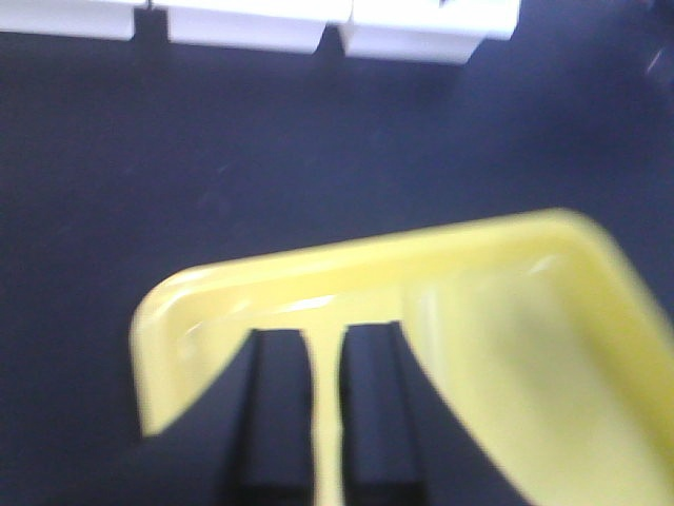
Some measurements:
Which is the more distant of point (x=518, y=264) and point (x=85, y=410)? point (x=518, y=264)
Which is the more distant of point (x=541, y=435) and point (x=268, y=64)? point (x=268, y=64)
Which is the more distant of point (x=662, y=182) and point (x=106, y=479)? point (x=662, y=182)
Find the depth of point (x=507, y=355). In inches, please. 13.7 inches
